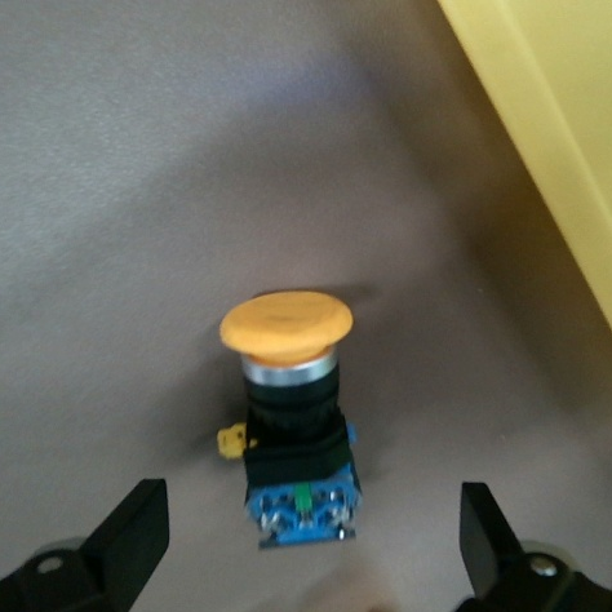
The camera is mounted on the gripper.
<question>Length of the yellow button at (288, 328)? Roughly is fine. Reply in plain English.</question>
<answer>4 centimetres end to end.</answer>
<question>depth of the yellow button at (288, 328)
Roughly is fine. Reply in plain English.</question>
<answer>Its depth is about 14 centimetres.</answer>
